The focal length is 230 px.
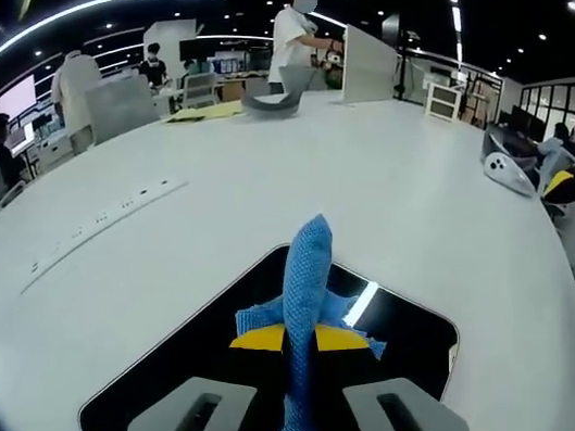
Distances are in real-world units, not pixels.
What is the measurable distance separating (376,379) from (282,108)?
1.996 ft

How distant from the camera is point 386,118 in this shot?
660 mm

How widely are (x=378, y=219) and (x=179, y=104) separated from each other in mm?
3418

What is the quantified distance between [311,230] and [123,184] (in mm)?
331

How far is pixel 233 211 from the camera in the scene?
0.771 feet

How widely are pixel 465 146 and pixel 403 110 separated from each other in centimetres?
48.4

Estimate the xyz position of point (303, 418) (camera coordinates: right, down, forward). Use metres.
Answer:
(0.007, 0.089, 0.072)

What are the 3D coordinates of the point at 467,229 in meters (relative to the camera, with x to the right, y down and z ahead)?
(0.212, 0.014, 0.209)

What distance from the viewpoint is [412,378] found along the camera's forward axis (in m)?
0.094

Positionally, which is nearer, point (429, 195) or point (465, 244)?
point (465, 244)

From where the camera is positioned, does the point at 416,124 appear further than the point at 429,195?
Yes

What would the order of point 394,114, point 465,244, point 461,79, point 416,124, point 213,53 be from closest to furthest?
1. point 465,244
2. point 416,124
3. point 394,114
4. point 213,53
5. point 461,79

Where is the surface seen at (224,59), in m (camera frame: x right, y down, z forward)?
(-1.572, -3.879, 4.571)

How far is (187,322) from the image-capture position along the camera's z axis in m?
0.127

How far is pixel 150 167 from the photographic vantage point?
13.46 inches

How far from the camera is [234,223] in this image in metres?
0.218

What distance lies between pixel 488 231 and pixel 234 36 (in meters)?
6.609

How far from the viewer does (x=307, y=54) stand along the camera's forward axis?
124.3 centimetres

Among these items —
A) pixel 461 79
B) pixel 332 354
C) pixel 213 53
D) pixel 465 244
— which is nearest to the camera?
pixel 332 354

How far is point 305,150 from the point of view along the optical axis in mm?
376

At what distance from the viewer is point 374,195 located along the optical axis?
26.0 centimetres

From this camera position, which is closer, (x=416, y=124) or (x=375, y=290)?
(x=375, y=290)

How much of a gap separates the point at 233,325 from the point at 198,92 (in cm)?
299.6
